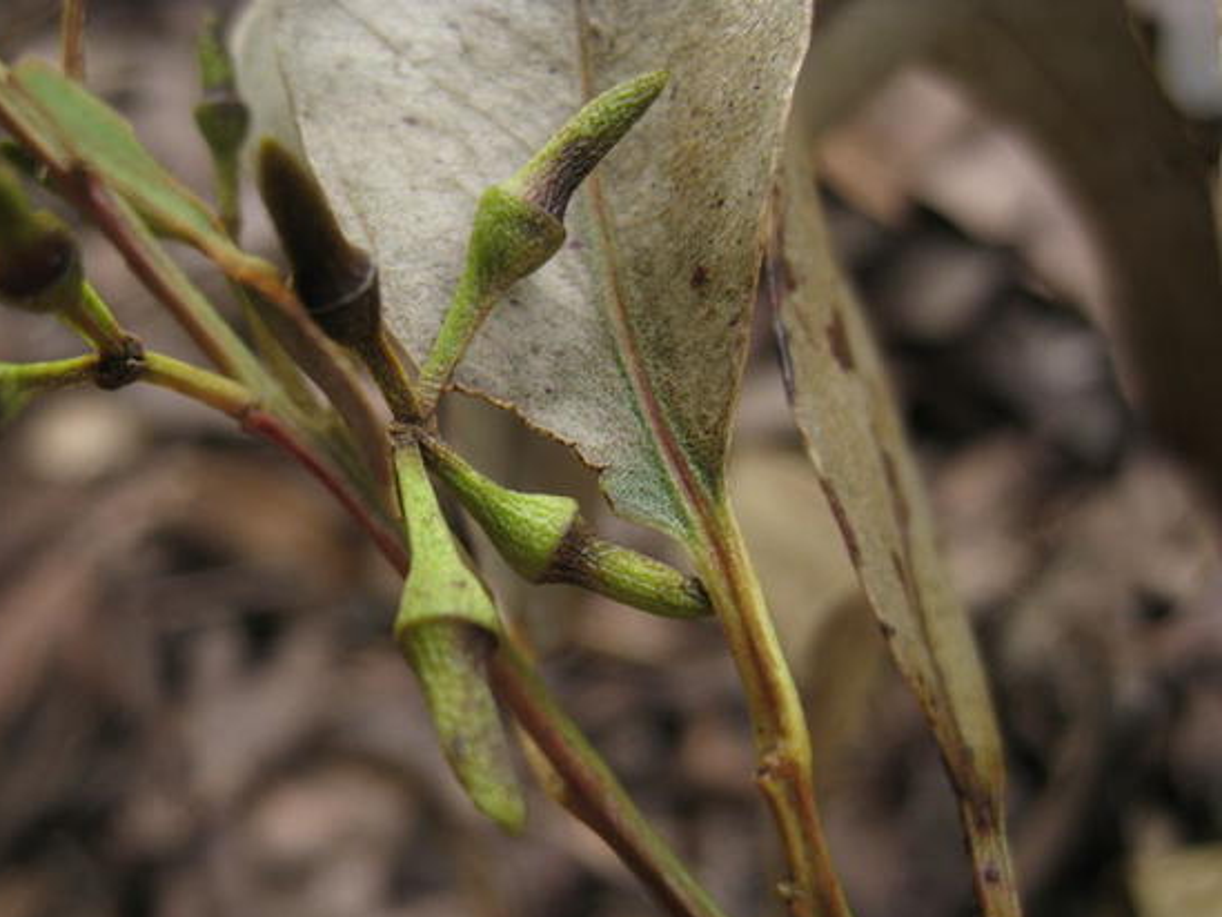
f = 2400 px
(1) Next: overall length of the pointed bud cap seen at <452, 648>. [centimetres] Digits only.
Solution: 2.0
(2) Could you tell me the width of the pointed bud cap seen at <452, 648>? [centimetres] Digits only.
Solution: 0.5
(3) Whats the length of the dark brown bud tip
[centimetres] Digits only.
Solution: 1.2
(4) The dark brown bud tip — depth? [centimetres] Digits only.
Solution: 12.4
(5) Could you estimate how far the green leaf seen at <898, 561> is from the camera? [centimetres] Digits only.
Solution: 14.8
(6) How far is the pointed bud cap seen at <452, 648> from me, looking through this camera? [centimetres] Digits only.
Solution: 12.4
